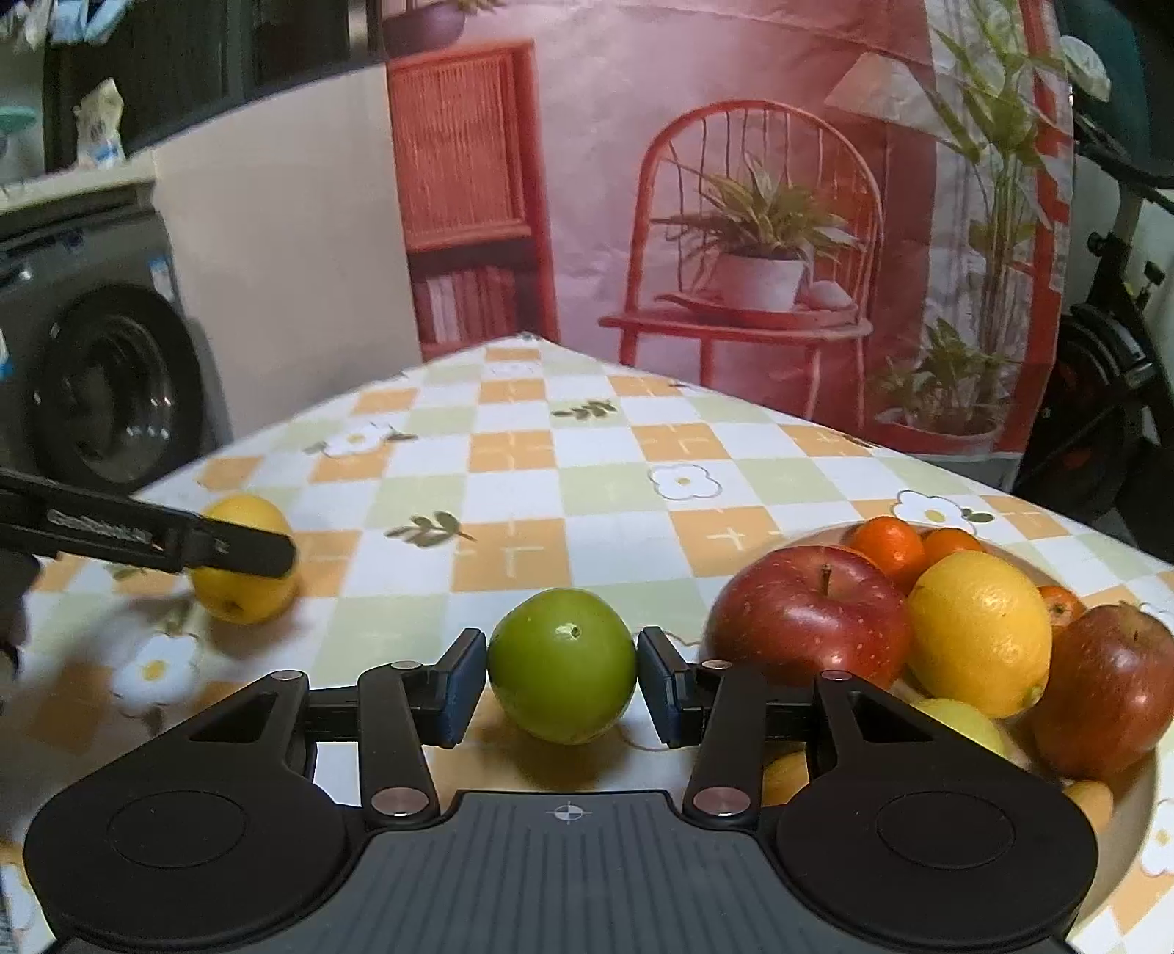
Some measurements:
Seen from the camera, the offset of the darker red apple at 805,610 from the washing machine at 108,389 is 104.9 cm right, 29.3 cm down and 71.9 cm back.
Since the green apple at 560,650 won't move, the washing machine at 108,389 must go to the right in the image to meet it.
The washing machine at 108,389 is the target; the vertical direction the green apple at 560,650 needs to travel in the image is up.
